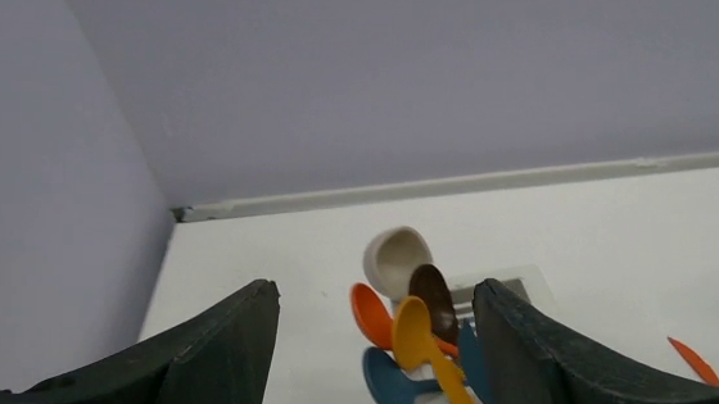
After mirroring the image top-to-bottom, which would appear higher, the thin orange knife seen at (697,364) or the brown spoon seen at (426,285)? the thin orange knife
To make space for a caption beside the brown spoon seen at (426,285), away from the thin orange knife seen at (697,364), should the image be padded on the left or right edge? left
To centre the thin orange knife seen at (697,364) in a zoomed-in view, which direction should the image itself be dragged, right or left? left
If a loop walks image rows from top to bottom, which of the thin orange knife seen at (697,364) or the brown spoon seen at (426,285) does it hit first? the brown spoon
